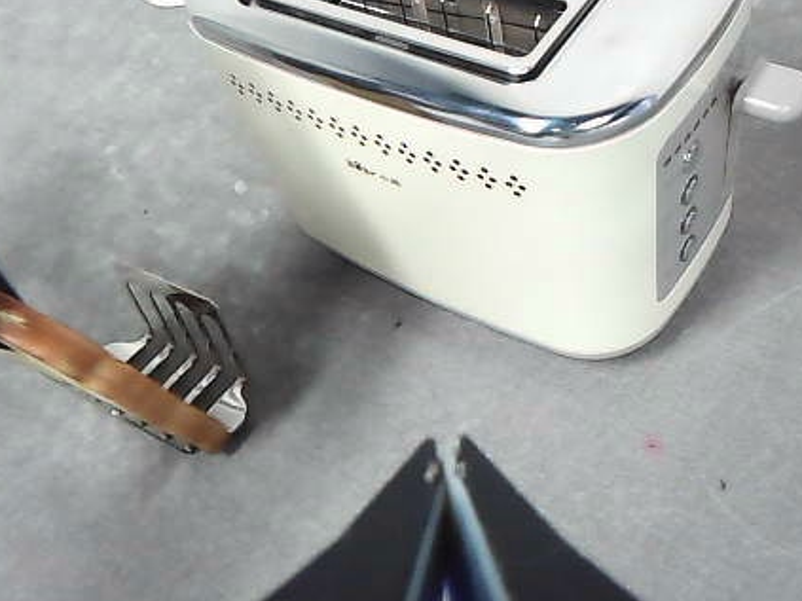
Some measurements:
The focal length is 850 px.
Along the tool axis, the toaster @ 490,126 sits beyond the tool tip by 22.3 centimetres.
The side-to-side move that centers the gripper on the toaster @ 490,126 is 1.6 centimetres to the right.
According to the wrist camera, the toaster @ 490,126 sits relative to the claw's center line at 1.4 centimetres up.
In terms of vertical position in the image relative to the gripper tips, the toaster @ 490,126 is further up.
